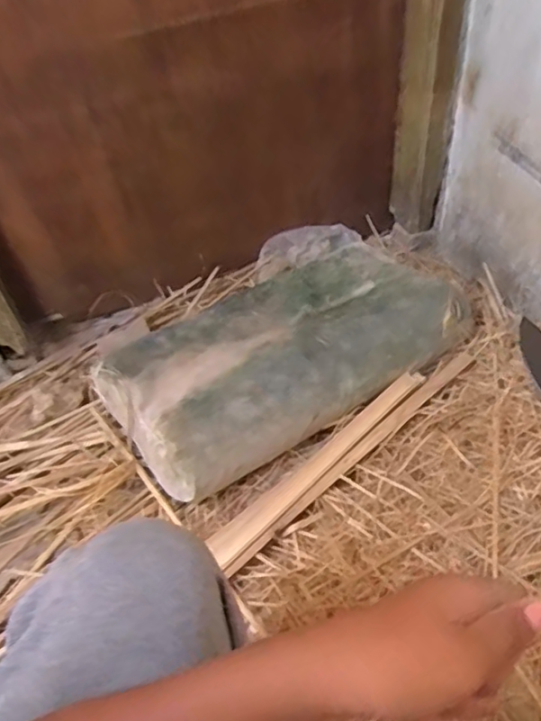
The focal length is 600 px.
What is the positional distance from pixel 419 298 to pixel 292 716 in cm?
82.5

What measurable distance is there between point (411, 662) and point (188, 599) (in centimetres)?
17.0

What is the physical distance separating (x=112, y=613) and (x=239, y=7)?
0.929 meters

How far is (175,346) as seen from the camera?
1.017 m

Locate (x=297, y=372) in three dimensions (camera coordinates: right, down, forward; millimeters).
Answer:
(43, 20, 931)

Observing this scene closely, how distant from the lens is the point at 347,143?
3.925 ft

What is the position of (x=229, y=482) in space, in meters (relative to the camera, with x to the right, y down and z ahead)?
(-0.062, 0.184, 0.890)

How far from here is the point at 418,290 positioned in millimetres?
1033

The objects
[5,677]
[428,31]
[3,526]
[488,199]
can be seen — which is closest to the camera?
[5,677]

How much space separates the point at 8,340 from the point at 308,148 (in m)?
0.666

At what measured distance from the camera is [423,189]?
1.208 m

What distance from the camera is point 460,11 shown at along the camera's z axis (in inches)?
37.80

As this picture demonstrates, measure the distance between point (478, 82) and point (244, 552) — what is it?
0.856 meters

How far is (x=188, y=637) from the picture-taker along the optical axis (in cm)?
38.1

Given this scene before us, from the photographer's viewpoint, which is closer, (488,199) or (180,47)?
(180,47)

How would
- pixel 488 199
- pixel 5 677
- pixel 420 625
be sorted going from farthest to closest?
pixel 488 199
pixel 5 677
pixel 420 625

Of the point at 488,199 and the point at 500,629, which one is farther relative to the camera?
the point at 488,199

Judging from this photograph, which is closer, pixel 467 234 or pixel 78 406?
pixel 78 406

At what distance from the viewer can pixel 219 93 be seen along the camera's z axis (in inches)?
41.48

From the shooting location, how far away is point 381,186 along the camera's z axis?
1.285 metres

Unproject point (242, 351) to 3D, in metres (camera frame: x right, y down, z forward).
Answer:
(-0.047, -0.014, 1.016)

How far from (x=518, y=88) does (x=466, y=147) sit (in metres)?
0.180

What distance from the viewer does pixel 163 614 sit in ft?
1.233
